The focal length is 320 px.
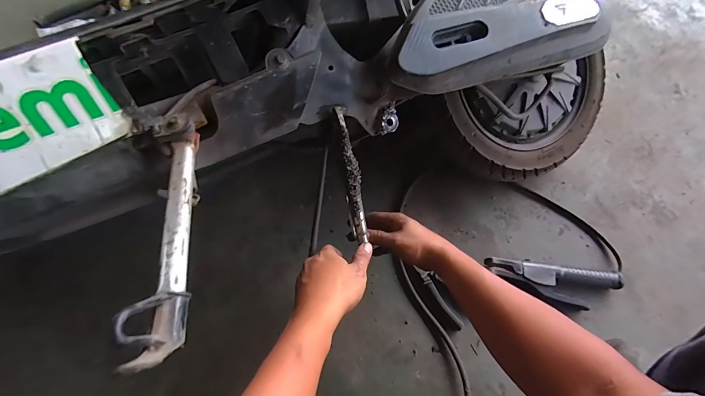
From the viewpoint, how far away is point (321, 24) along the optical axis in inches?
18.17

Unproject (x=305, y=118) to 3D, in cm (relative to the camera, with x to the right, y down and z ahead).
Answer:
(-6.7, -11.2, 44.9)

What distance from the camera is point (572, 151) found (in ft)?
2.294

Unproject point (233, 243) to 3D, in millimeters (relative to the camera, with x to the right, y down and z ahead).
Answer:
(-251, 96, 675)

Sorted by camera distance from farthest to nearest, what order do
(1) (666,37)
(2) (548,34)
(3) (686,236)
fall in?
1. (1) (666,37)
2. (3) (686,236)
3. (2) (548,34)

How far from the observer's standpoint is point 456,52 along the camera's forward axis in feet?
1.501

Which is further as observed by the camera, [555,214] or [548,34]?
[555,214]

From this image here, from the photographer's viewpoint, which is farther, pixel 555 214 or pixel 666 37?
pixel 666 37

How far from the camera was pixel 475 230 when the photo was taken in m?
0.706

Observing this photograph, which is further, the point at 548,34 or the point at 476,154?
the point at 476,154

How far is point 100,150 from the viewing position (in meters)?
0.370

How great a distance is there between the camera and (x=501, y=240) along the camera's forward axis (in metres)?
0.692

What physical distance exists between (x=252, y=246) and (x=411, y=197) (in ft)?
1.218

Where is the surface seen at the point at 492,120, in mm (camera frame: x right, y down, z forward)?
(287, -159, 655)

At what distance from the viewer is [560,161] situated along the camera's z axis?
0.693m

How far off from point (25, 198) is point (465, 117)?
667mm

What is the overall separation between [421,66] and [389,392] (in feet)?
1.789

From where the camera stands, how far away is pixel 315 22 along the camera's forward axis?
0.446 m

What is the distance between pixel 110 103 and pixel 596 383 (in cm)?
55.6

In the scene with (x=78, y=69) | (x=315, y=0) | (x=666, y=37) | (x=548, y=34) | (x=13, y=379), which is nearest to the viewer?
(x=78, y=69)

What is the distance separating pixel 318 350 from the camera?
286 mm

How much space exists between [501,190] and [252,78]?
23.42 inches

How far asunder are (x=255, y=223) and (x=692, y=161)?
1053mm
